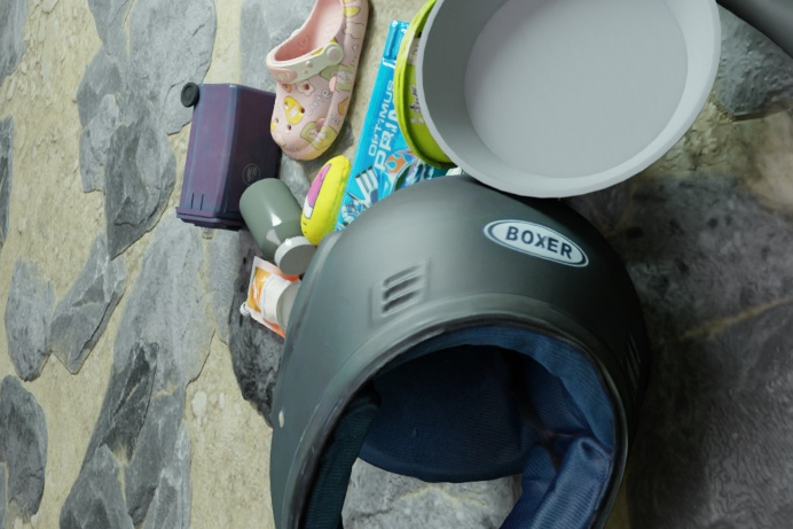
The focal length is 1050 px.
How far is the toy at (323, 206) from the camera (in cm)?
104.9
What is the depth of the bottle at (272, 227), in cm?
111.4
